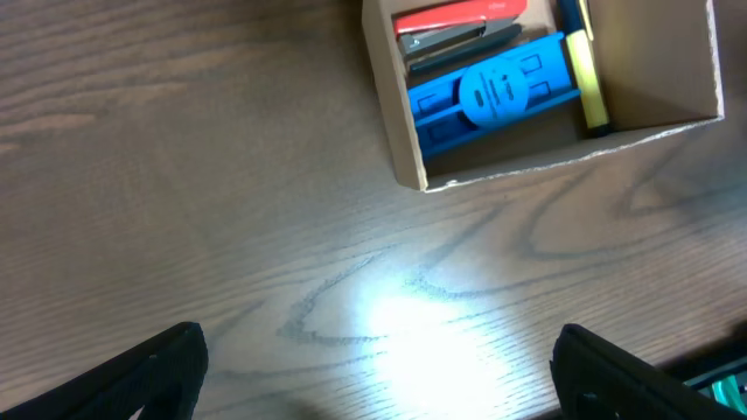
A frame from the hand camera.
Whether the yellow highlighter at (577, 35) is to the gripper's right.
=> Yes.
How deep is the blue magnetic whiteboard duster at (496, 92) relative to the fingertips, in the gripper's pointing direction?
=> It's 22.1 centimetres.
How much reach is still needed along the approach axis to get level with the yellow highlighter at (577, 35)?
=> About 25.1 centimetres.
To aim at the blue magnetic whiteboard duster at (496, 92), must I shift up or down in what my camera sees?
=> Camera frame says up.
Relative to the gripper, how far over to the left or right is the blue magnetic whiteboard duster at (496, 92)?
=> Looks like 9.0 centimetres right.
